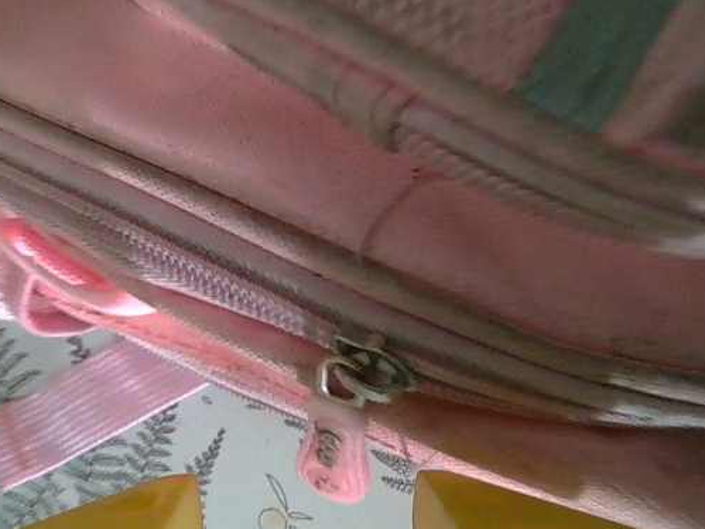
how do i move the hand so it points straight at the metal zipper slider @ (360,375), left/right and up/down
No need to be exact. Tell me briefly. Answer: The offset is 7 millimetres right and 27 millimetres up.
I need the distance between the fingertips and the pink strap @ (125,384). No need to be exact. Tell me briefly. Answer: Something like 99 millimetres.
How far back from the lens is the metal zipper slider @ (360,375)? No need to be exact. Tell me briefly. Answer: The metal zipper slider @ (360,375) sits about 80 millimetres away.
